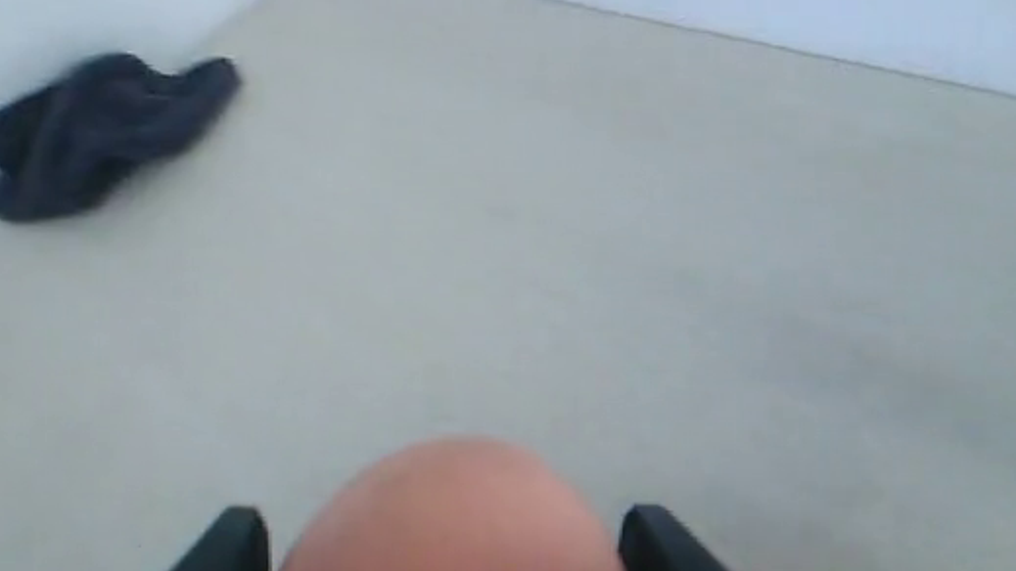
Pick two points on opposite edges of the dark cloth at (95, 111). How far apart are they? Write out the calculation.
True span ≈ 8.5 cm
Endpoints: (72, 69), (130, 175)
Span in pixels = √((130 − 72)² + (175 − 69)²) = 121 px
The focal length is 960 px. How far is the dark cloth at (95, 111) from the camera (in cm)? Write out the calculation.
Depth = focal length × true span ÷ span in pixels = 960 × 8.5 ÷ 121 = 67.4 cm
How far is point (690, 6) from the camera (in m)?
0.622
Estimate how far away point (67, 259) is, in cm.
66.1
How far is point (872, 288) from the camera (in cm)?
45.5
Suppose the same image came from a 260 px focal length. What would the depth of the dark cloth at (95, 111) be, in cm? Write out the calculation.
Depth = focal length × true span ÷ span in pixels = 260 × 8.5 ÷ 121 = 18.3 cm
